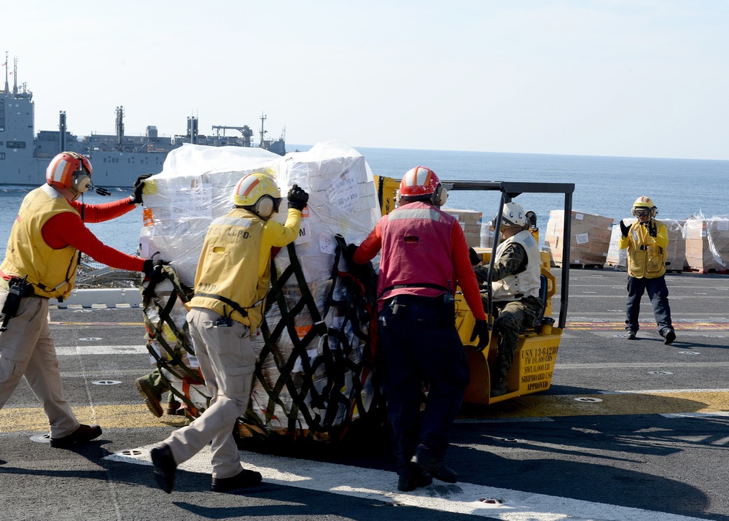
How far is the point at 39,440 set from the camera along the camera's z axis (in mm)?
6027

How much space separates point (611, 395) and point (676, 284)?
13936 millimetres

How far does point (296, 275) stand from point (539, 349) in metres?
2.87

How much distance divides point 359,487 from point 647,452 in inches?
95.6

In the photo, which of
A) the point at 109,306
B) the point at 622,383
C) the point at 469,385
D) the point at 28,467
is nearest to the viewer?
the point at 28,467

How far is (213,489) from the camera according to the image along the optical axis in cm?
504

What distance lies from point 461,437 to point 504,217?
198cm

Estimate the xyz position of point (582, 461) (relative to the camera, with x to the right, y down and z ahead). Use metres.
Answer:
(1.61, 1.48, 5.82)

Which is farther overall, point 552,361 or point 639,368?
point 639,368

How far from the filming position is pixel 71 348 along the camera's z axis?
9562mm

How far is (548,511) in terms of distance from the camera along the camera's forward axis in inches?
188

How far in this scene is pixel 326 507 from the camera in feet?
15.7

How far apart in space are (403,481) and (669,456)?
228 centimetres

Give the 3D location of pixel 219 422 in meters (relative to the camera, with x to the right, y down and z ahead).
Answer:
(-0.89, 1.00, 4.89)

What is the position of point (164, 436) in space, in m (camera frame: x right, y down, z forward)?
(-1.55, 1.37, 6.15)

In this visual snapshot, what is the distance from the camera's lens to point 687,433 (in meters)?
6.68

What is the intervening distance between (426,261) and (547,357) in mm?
2708

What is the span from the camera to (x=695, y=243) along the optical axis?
23.8 meters

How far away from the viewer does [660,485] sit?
530cm

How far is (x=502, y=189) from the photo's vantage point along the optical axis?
22.2 feet

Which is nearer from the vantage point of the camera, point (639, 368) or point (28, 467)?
point (28, 467)

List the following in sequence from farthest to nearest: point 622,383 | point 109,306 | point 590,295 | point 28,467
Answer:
point 590,295
point 109,306
point 622,383
point 28,467

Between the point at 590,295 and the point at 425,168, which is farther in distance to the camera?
the point at 590,295
